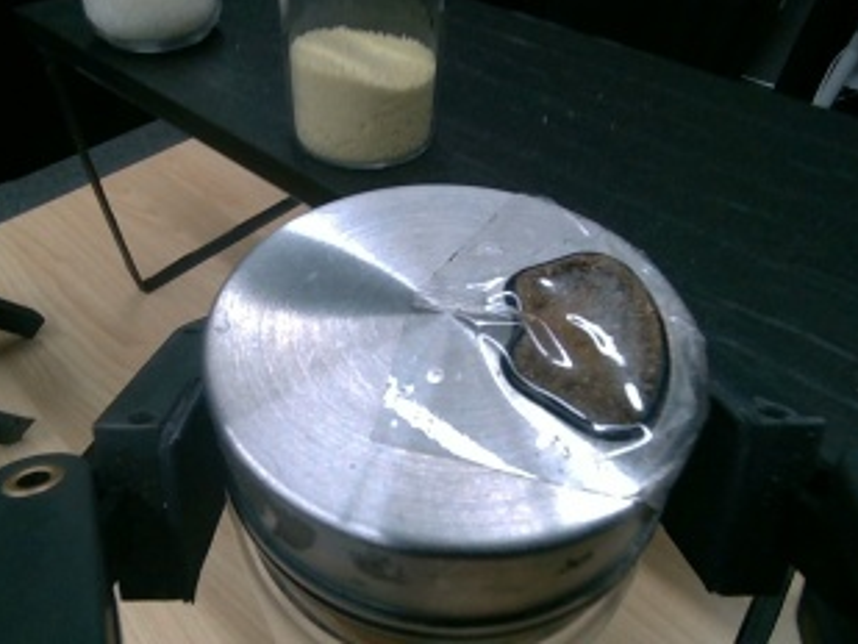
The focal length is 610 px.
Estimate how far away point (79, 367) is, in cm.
42.4
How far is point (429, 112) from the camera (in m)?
0.22
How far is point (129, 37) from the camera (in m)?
0.28
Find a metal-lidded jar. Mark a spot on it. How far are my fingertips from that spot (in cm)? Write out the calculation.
Where the fingertips would meet: at (419, 346), depth ≈ 11.2 cm
Metal-lidded jar: at (456, 365), depth ≈ 7.3 cm
Forward = object depth - fingertip depth = 7.3 - 11.2 = -3.9 cm
Right of the fingertips ≈ 0.1 cm
Down from the fingertips ≈ 0.0 cm
Straight-line distance = √(forward² + right² + down²) = √((-3.9)² + 0.1² + 0.0²) = 3.9 cm
